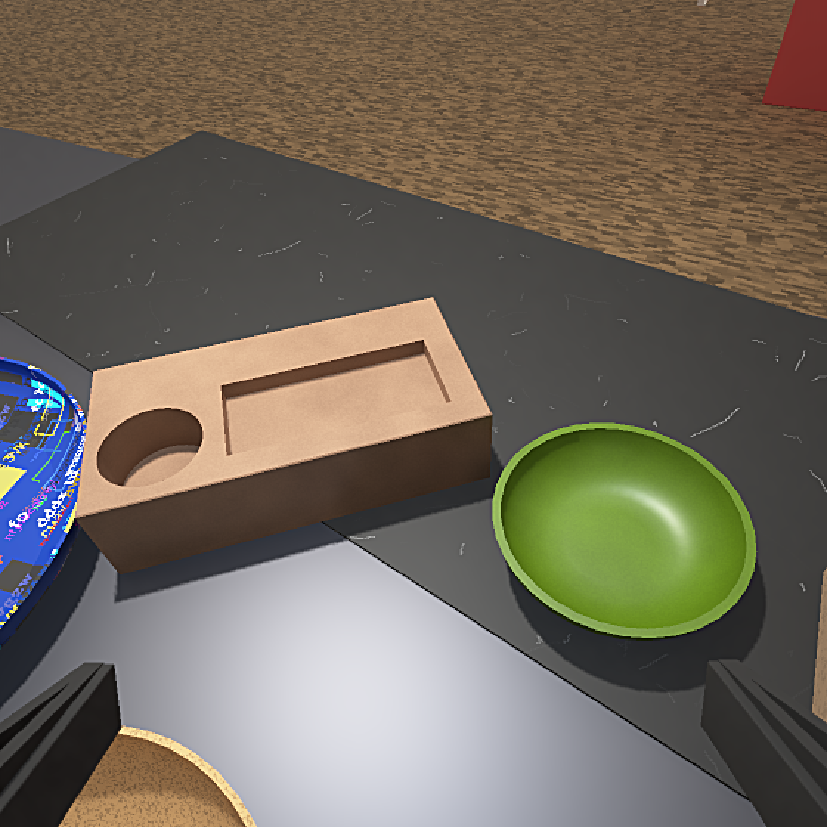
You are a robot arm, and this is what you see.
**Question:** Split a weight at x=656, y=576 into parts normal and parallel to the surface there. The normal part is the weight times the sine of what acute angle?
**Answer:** Approximately 90°.

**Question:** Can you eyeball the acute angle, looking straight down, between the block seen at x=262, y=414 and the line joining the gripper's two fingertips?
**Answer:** Approximately 15°.

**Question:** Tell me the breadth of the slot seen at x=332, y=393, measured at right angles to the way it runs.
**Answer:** Approximately 4.0 cm.

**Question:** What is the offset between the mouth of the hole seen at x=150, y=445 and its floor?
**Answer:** Approximately 2.3 cm.

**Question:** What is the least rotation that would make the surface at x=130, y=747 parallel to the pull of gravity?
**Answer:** Approximately 14°.

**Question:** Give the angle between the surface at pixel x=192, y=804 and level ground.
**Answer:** Approximately 59°.

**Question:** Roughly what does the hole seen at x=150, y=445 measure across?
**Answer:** Approximately 4.0 cm.

